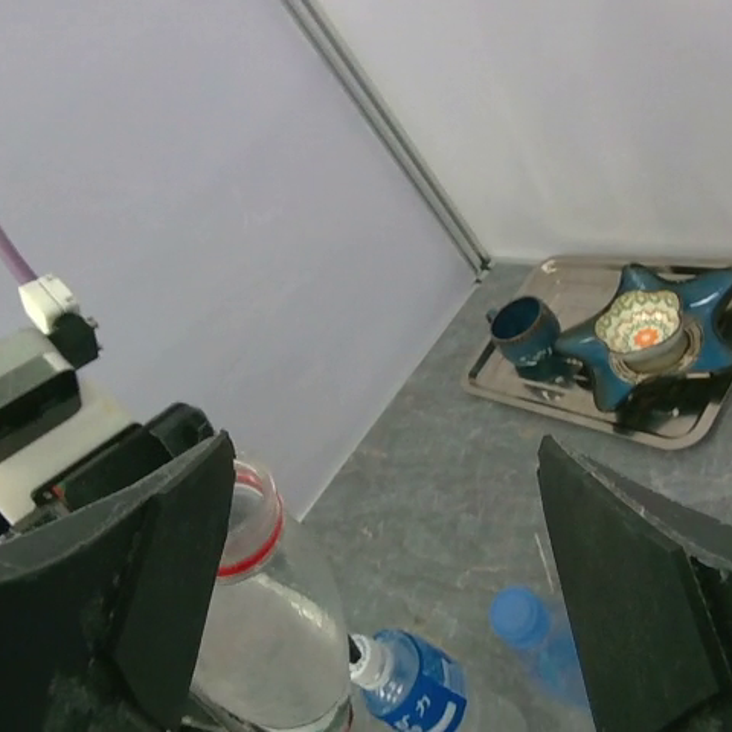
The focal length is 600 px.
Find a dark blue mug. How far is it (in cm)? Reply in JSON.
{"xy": [523, 328], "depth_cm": 79.8}
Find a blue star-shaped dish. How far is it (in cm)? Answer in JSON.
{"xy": [706, 293], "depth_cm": 64.8}
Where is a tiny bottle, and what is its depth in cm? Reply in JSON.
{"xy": [529, 624], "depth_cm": 34.7}
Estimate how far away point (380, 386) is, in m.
0.969
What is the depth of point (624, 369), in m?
0.680
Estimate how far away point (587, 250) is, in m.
0.862
